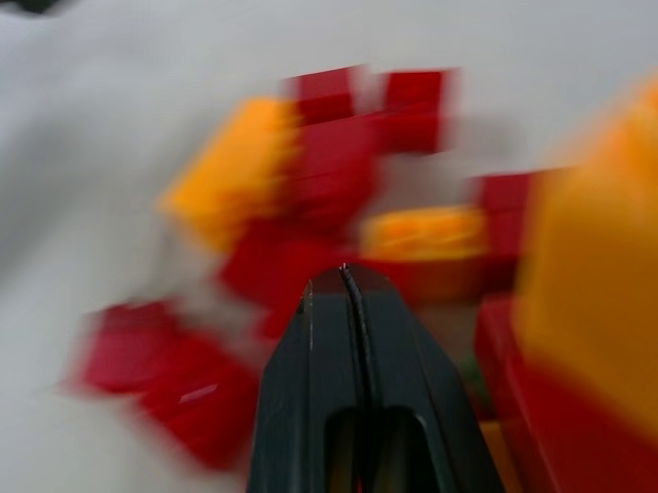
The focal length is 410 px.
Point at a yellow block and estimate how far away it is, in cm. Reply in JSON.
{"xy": [229, 187], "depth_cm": 13.5}
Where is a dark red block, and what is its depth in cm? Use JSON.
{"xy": [202, 400], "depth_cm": 10.4}
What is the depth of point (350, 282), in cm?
7.9
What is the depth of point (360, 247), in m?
0.14
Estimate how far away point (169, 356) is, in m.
0.11
